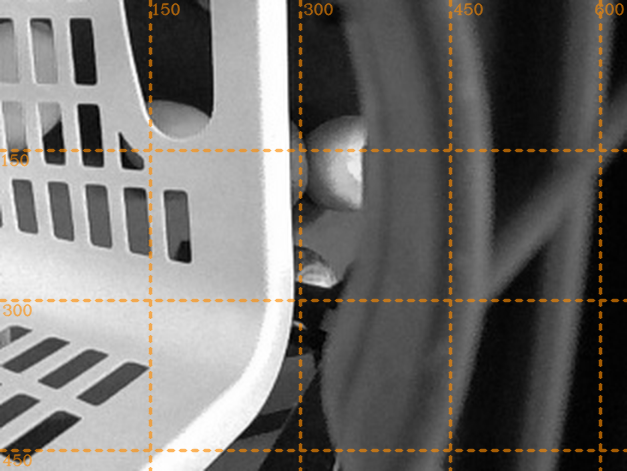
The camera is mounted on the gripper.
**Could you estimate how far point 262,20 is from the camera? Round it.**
9 inches

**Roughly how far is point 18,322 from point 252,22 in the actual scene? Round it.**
5 inches

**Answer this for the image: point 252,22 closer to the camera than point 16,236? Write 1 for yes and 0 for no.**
1

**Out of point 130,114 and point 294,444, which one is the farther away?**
Point 130,114

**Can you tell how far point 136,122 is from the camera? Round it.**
10 inches

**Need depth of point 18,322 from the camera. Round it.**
11 inches

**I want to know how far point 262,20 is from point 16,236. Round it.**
5 inches

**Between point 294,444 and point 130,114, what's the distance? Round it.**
7 inches

